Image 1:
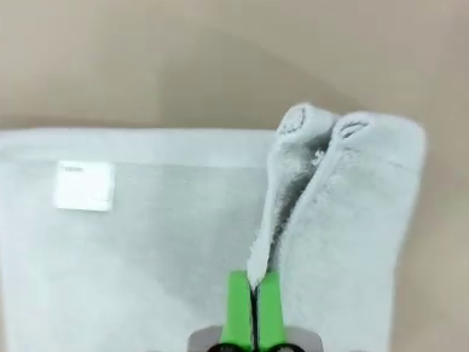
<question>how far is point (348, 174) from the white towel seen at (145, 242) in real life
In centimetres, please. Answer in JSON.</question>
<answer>{"result_cm": 13.2}</answer>
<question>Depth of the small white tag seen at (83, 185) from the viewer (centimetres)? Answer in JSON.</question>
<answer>{"result_cm": 23.9}</answer>
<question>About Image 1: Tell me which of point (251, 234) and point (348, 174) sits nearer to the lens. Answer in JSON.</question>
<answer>{"result": "point (348, 174)"}</answer>
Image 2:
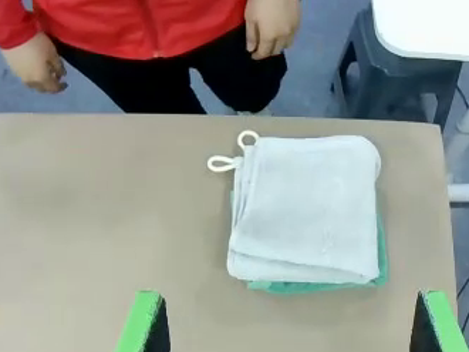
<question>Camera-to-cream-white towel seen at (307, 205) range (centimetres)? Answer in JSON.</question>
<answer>{"result_cm": 57.5}</answer>
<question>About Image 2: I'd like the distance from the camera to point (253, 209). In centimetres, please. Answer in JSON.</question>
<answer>{"result_cm": 59.2}</answer>
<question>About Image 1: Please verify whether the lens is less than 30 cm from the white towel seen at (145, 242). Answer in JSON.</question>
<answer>{"result": true}</answer>
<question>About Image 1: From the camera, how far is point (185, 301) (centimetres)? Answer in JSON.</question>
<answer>{"result_cm": 25.3}</answer>
